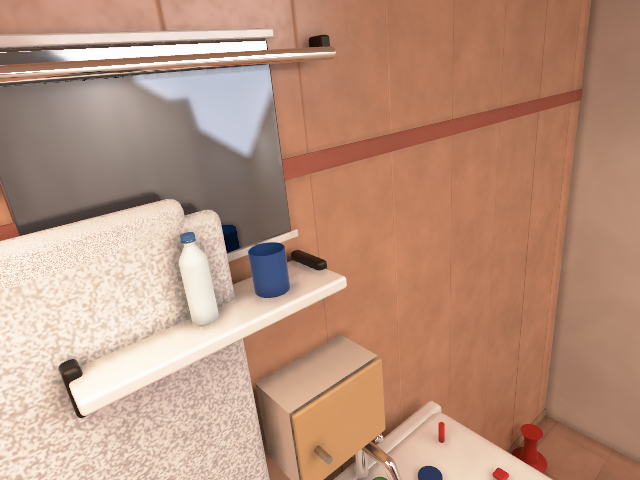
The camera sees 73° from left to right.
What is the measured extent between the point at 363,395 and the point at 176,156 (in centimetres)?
76.0

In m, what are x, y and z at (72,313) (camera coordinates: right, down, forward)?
(-0.412, 0.122, 0.716)

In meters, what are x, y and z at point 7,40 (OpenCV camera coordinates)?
(-0.471, -0.301, 0.649)

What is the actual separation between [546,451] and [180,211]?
2532 millimetres

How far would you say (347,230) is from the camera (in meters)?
1.207

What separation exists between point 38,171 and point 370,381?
2.919 feet

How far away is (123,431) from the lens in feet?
2.691

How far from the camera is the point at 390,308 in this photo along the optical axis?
141.4 centimetres

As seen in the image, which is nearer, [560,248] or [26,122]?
[26,122]

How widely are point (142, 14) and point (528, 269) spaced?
189.8 centimetres

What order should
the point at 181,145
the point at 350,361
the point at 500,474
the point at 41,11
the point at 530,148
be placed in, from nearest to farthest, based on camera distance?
the point at 41,11 → the point at 181,145 → the point at 350,361 → the point at 500,474 → the point at 530,148

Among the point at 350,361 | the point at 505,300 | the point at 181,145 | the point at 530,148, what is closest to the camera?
the point at 181,145

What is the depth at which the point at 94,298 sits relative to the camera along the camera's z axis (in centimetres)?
73.4

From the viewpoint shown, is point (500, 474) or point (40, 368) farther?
point (500, 474)

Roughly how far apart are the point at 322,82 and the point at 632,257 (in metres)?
1.814

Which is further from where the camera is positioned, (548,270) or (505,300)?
(548,270)

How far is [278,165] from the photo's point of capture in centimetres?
100.5

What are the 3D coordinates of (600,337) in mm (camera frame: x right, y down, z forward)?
(1462, 508, 2244)

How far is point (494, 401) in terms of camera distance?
2121 mm

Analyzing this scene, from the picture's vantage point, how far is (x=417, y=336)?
5.096ft

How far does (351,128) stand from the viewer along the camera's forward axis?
1.133 meters

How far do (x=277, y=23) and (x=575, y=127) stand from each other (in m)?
1.692

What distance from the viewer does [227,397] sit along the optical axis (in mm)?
960
